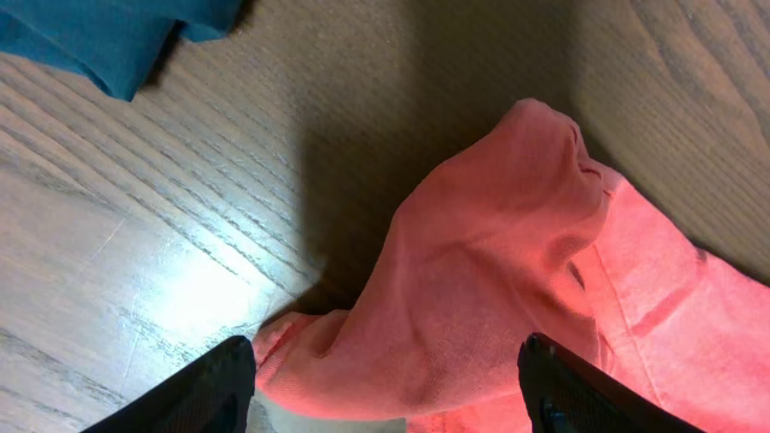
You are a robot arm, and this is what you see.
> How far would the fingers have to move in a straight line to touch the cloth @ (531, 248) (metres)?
roughly 0.081 metres
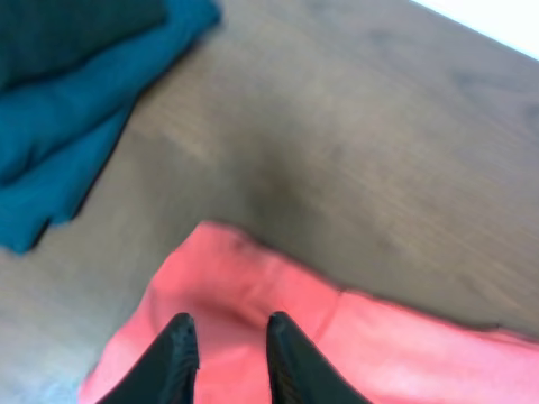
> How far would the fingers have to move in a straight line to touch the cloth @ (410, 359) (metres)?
roughly 0.247 metres
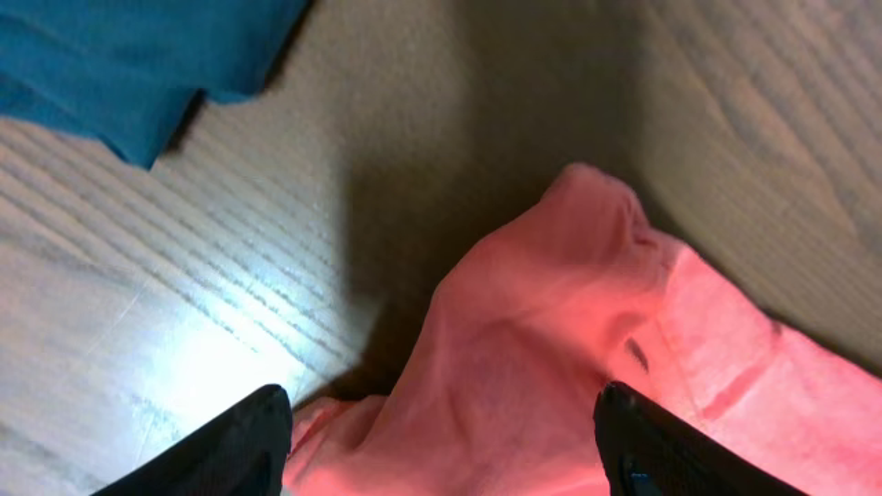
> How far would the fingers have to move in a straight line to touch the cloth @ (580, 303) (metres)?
roughly 0.074 metres
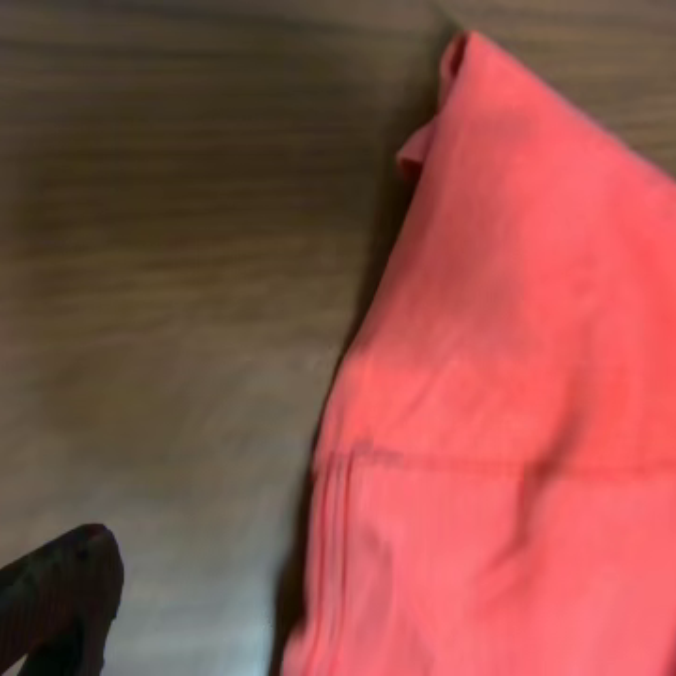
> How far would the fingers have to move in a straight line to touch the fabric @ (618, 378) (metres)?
roughly 0.142 metres
